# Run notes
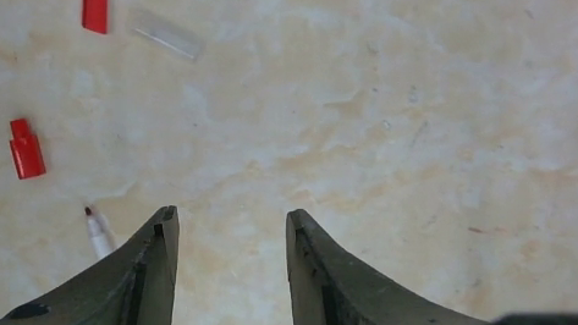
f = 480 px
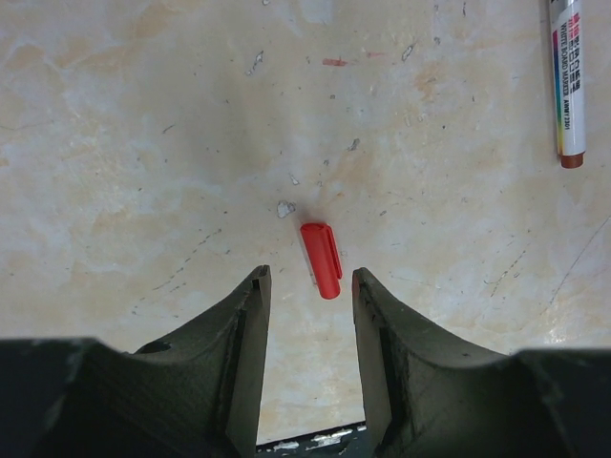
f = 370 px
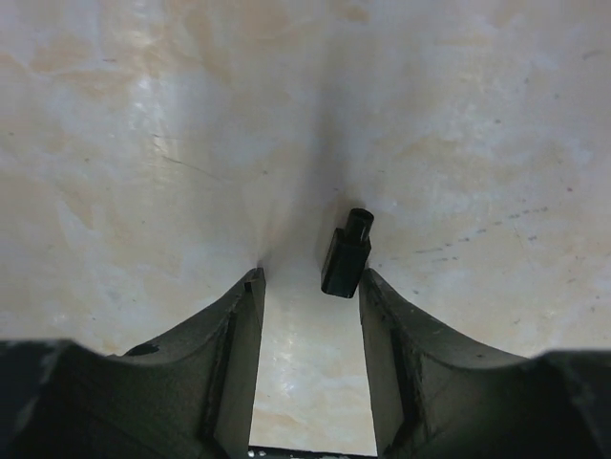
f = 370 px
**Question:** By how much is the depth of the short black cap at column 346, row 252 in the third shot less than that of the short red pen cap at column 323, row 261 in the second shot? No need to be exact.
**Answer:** 0.04 m.

